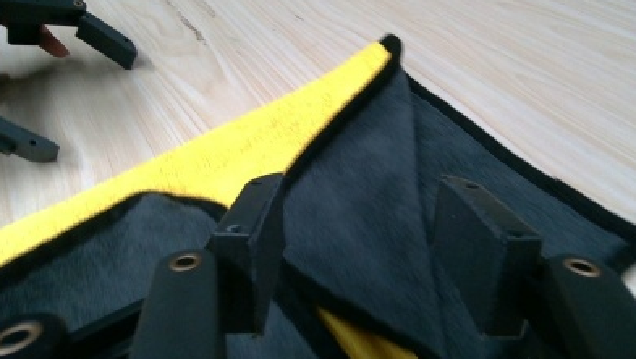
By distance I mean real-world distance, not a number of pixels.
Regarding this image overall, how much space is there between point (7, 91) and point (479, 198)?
1.137 feet

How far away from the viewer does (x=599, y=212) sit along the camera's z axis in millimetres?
171

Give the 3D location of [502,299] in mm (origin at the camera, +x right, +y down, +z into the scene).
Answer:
(38, 25, 72)

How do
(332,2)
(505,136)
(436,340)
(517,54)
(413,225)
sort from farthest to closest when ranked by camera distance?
1. (332,2)
2. (517,54)
3. (505,136)
4. (413,225)
5. (436,340)

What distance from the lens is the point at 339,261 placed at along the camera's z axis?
16.5 centimetres

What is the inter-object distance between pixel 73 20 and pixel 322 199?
0.739ft

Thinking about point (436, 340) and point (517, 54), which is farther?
point (517, 54)

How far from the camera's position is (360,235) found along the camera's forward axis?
0.174 meters

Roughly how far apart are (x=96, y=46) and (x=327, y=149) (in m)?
0.202

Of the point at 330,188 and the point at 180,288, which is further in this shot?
the point at 330,188

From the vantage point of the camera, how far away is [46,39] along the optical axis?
0.815 ft

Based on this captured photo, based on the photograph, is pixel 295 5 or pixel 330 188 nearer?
pixel 330 188

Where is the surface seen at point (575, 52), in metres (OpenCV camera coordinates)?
(0.187, -0.092, 0.249)

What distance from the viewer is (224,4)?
325 millimetres

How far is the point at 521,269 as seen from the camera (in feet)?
0.226

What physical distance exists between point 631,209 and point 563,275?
0.535 feet

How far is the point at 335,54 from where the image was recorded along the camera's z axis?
0.269 metres

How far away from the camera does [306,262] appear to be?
164 millimetres

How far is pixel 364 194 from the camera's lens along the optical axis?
0.188m

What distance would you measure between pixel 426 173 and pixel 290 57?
0.143m

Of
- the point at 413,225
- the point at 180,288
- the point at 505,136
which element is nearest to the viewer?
the point at 180,288

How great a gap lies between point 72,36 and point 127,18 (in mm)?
49

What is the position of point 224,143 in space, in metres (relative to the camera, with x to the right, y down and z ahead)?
(-0.054, -0.021, 0.203)
